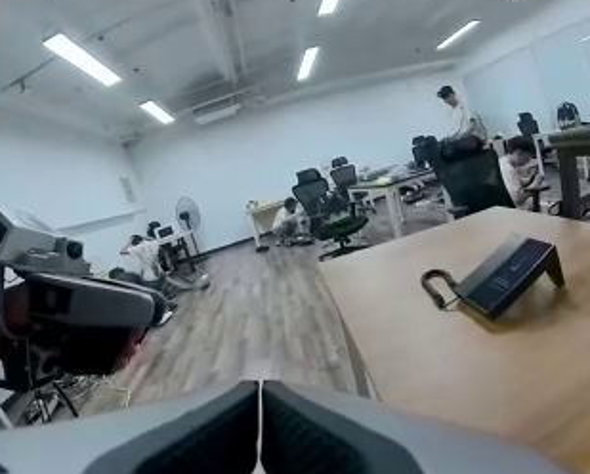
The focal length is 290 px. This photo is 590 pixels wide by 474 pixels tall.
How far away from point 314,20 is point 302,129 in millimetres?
2036

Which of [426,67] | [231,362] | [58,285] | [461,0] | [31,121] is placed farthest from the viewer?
[426,67]

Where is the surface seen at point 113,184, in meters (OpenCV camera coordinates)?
(-3.205, -0.949, 4.466)

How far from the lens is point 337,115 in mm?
5366

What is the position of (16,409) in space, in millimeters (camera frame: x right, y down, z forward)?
(-2165, 1404, 1449)

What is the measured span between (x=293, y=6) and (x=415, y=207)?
3537 millimetres

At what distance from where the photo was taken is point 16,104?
2.38 meters

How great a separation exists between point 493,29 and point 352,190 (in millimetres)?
4236

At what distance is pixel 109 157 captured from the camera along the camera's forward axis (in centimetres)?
453.8

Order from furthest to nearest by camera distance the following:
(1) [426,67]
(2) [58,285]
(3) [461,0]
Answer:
(1) [426,67]
(3) [461,0]
(2) [58,285]

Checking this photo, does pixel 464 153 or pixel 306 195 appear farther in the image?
pixel 306 195

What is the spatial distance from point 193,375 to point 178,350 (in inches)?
19.77

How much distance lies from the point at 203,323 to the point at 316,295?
3.785 ft

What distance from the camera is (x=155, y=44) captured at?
306.7 centimetres

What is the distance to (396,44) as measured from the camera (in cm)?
490.3

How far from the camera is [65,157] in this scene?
3352 millimetres

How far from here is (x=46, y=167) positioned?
2914 mm

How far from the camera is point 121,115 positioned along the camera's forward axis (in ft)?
14.46

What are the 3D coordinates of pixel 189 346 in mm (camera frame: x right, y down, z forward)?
(-899, 965, 2306)

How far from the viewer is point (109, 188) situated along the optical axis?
4.33 meters

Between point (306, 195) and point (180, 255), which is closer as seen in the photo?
point (306, 195)

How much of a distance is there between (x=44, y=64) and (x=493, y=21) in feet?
21.88
